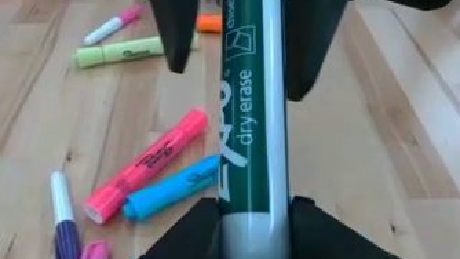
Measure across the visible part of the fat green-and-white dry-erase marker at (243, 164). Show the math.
Actual size ≈ 1.6 cm
Opposite edges: (219, 165), (287, 163)
Size in pixels = √((287 - 219)² + (165 - 163)²) = 68 px
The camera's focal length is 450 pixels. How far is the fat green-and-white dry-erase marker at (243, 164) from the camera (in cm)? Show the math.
Depth = focal length · actual size / size in pixels = 450 · 1.6 / 68 = 10.6 cm
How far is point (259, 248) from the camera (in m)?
0.093
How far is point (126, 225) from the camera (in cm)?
28.8
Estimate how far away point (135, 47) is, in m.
0.432
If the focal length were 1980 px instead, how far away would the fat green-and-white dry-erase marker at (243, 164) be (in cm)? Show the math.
Depth = focal length · actual size / size in pixels = 1980 · 1.6 / 68 = 46.6 cm
